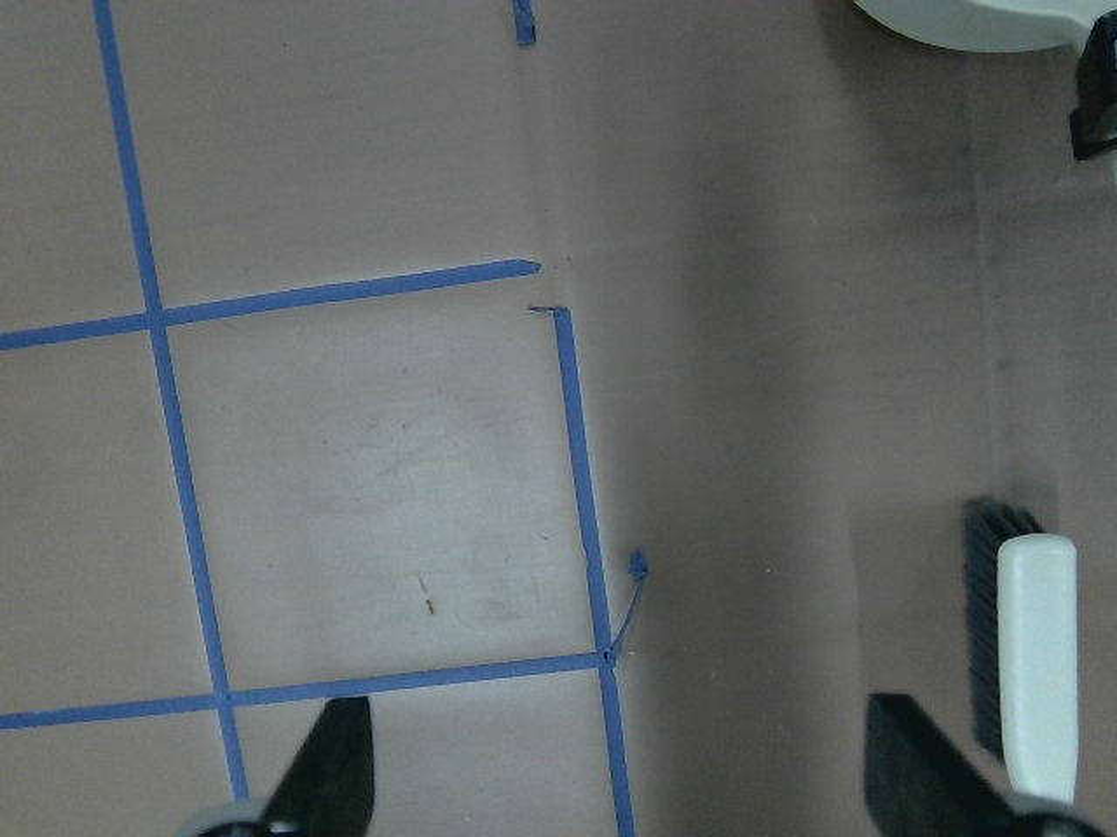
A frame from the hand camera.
**Question:** How wide must the gripper open to fit around the white brush handle near <1037, 600>? Tell me briefly.
**Answer:** 1.5 inches

